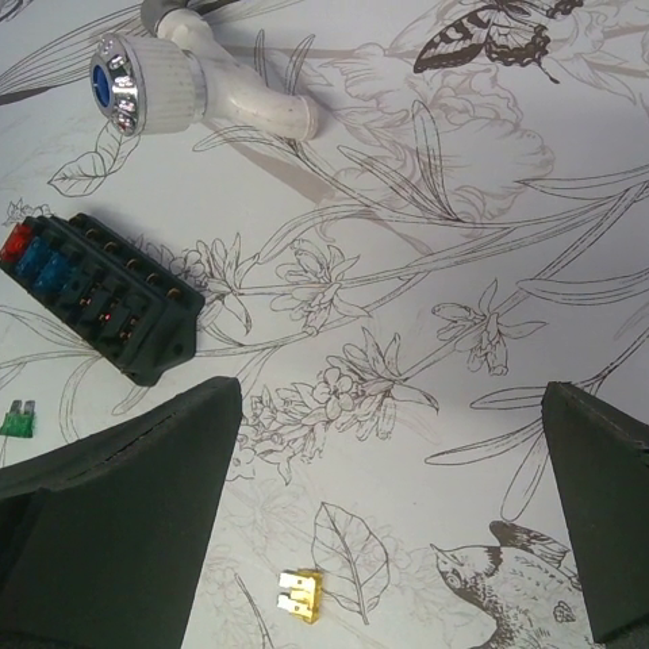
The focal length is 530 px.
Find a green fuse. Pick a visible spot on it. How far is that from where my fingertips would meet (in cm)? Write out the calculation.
Where the fingertips would meet: pixel (378, 391), depth ≈ 14.9 cm
Green fuse: pixel (16, 422), depth ≈ 27.7 cm
Forward = object depth - fingertip depth = 27.7 - 14.9 = 12.8 cm
Right of the fingertips ≈ -19.6 cm
Down from the fingertips ≈ 3.2 cm
Total distance = √(forward² + right² + down²) = √(12.8² + (-19.6)² + 3.2²) = 23.6 cm
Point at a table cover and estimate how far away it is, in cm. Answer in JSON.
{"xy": [503, 202], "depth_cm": 22.6}
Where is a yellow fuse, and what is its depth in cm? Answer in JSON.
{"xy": [300, 596], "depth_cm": 22.2}
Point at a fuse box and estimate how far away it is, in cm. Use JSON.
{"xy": [98, 298], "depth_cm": 24.2}
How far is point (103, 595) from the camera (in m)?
0.08
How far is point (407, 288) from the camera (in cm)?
23.2
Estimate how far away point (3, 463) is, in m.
0.28
